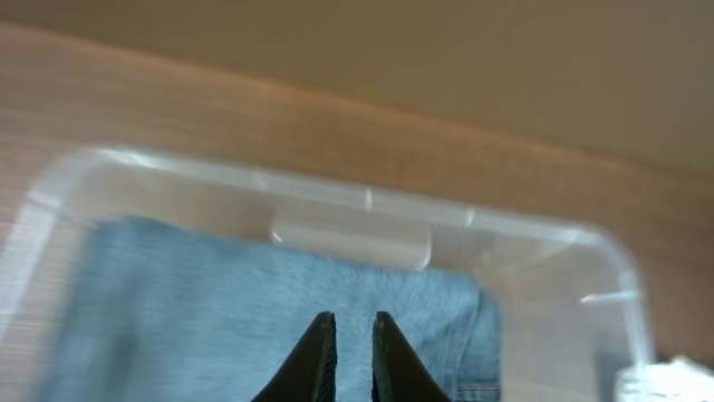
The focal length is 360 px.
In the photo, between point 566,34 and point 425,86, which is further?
point 425,86

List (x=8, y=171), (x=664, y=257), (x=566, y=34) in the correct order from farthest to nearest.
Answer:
(x=664, y=257), (x=8, y=171), (x=566, y=34)

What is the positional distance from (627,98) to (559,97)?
55 mm

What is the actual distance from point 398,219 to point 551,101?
176mm

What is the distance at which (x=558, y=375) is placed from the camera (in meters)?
0.29

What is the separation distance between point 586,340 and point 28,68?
538 mm

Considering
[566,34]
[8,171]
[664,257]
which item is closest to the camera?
[566,34]

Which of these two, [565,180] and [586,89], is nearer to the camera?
[586,89]

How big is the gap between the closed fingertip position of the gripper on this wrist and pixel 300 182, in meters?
0.23

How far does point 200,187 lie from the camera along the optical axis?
30.0cm

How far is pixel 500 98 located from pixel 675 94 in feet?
0.45

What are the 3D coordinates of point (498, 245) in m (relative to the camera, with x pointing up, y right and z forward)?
(-0.039, 0.125, 0.324)

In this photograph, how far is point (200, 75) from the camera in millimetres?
340

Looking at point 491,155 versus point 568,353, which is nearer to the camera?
point 568,353

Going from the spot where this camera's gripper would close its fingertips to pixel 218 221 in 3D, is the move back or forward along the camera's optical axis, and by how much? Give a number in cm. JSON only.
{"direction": "forward", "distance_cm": 19.7}

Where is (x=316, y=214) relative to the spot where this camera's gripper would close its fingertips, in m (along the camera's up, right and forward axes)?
(0.023, -0.035, 0.212)

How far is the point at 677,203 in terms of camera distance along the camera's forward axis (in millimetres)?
374

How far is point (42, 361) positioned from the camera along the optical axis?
240 mm

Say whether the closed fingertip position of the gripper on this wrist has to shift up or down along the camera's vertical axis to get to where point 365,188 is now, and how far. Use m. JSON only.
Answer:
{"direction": "up", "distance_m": 0.046}

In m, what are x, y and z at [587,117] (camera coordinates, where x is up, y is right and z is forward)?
(0.080, 0.216, 0.340)

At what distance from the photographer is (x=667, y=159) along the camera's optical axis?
382mm

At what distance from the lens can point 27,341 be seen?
243 millimetres

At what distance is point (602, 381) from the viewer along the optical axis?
0.29 meters

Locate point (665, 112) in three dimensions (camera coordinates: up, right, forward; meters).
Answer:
(0.080, 0.272, 0.317)

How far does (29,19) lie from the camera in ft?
1.06

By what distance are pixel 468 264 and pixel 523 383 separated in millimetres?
101

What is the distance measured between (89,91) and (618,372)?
508 mm
